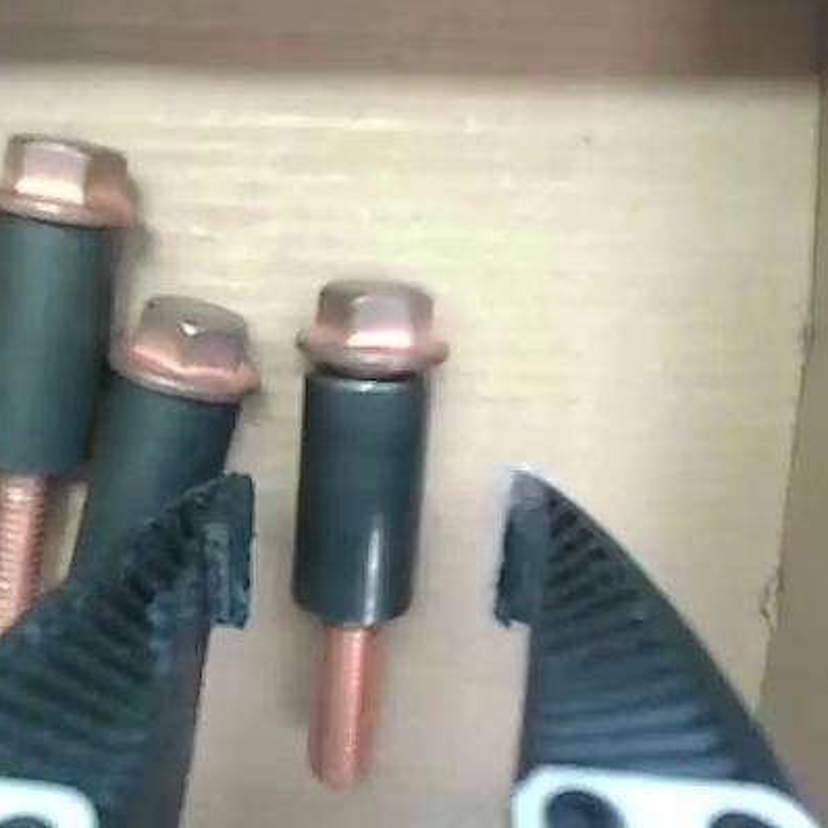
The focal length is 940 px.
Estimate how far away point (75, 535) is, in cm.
14.4
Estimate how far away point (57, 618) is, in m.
0.096
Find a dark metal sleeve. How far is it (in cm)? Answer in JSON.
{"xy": [363, 427], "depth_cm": 12.4}
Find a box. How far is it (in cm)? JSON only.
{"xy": [616, 88], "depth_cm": 13.6}
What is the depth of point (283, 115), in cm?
13.5
